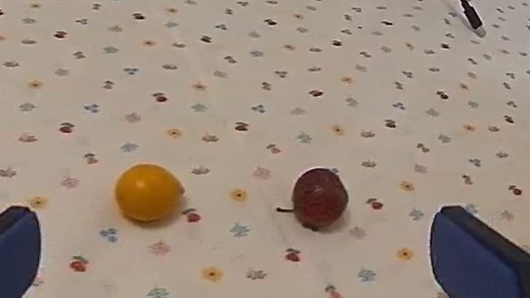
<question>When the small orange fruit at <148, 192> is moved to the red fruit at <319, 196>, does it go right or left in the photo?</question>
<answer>right</answer>
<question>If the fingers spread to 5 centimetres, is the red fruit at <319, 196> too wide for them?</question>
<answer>no</answer>
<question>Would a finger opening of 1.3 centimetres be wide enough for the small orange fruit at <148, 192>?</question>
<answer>no</answer>
